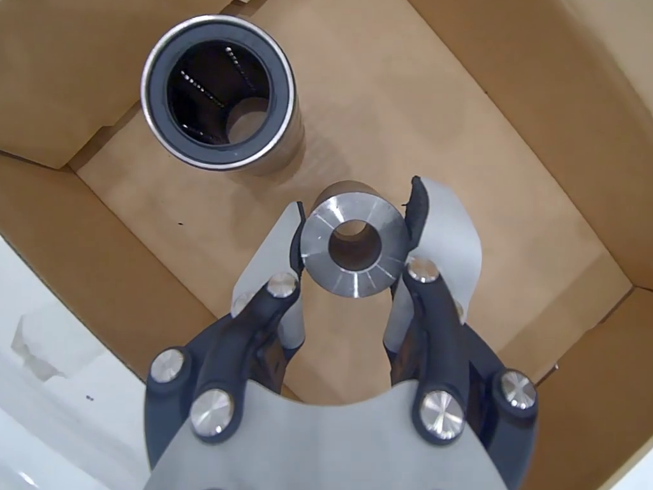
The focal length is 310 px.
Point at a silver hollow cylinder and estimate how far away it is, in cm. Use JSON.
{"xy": [219, 90], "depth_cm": 13.2}
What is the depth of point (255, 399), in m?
0.061
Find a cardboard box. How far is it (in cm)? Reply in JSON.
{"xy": [451, 41], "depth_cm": 15.3}
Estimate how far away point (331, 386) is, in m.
0.178
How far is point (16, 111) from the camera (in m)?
0.123
